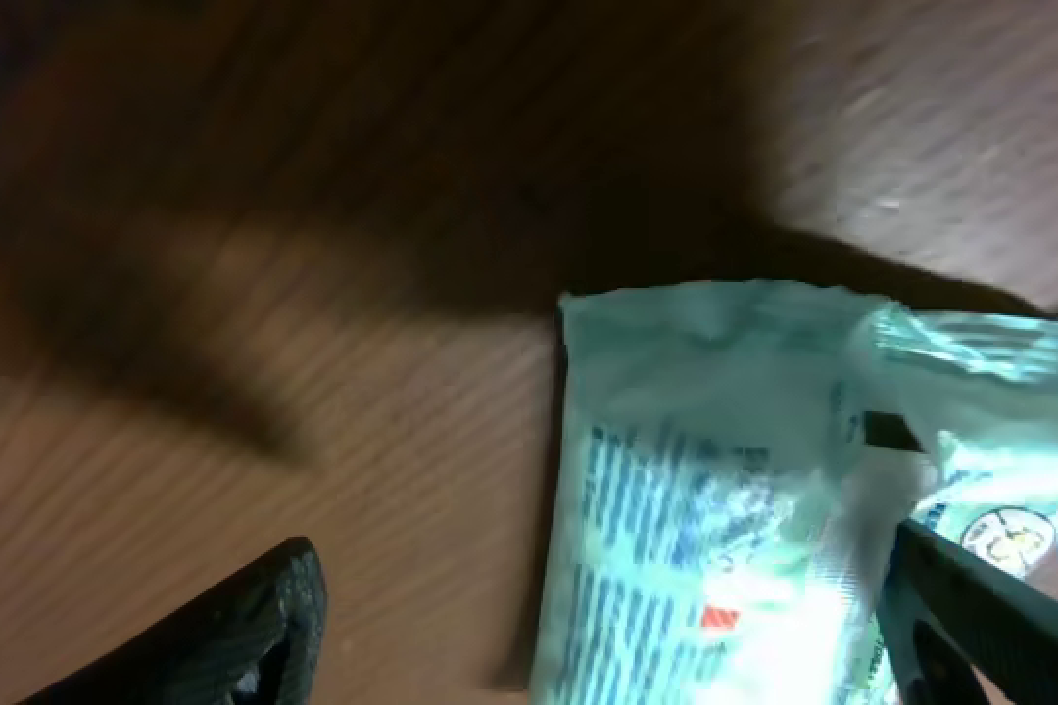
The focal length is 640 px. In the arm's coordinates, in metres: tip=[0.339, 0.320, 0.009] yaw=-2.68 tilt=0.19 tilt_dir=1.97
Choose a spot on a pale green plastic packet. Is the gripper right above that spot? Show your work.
Pale green plastic packet: at (745, 488)
Spot straight below the gripper: (579, 555)
Gap right in the image: about 0.021 m
Gap up in the image: about 0.021 m
Image right, in the arm's axes = (cos(yaw), sin(yaw)) = (cos(-2.68), sin(-2.68)) = (-0.895, -0.445)
Image up, in the arm's axes = (-sin(yaw), cos(yaw)) = (0.445, -0.895)
Move = gap right * image right + gap up * image up = 0.021 * (-0.895, -0.445) + 0.021 * (0.445, -0.895) = (-0.009, -0.028) m
Goal = tip + move = (0.339, 0.320) + (-0.009, -0.028) = (0.330, 0.292) m
Distance to move = sqrt((-0.009)^2 + (-0.028)^2) = 0.029 m
Lined up (within 0.02 m)? 0.029 >= 0.02, so no
